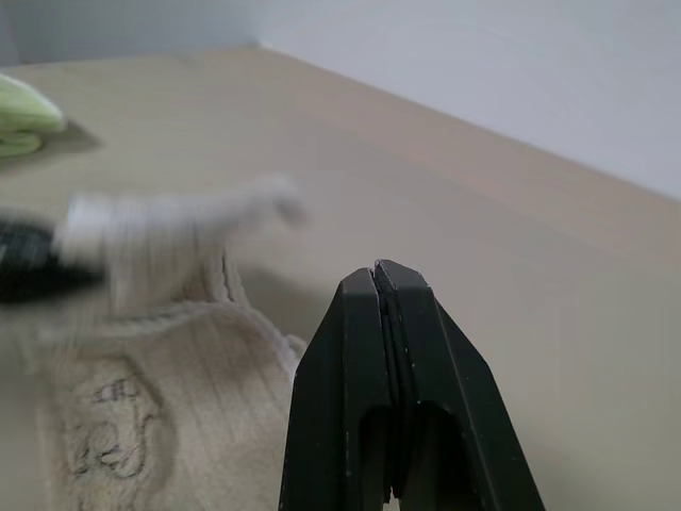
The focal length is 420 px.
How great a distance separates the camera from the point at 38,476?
0.16 metres

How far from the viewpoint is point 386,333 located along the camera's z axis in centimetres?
7.1

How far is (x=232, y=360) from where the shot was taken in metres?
0.19

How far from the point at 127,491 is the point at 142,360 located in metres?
0.05

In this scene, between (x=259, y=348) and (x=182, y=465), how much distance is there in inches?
2.15

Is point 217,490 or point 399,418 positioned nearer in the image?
point 399,418

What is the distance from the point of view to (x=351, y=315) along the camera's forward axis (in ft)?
0.23

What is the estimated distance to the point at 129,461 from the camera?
6.17 inches

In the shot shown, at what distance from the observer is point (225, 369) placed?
7.26 inches

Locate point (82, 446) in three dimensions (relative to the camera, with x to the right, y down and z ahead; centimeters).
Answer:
(-9.9, 7.5, 16.2)

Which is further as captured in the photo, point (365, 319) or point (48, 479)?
point (48, 479)

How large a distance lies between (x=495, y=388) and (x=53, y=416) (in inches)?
7.15

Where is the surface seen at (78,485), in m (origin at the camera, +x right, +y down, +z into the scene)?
(-0.097, 0.087, 0.156)

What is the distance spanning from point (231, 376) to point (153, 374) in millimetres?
34

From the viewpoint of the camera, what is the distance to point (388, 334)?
70 millimetres

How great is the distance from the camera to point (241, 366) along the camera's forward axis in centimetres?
18.5

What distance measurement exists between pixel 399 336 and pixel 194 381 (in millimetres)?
140

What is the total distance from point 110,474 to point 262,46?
0.82m

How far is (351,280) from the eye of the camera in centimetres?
8.4

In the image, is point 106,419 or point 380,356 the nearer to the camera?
point 380,356

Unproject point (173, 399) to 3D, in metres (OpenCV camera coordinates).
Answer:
(-0.068, 0.061, 0.176)
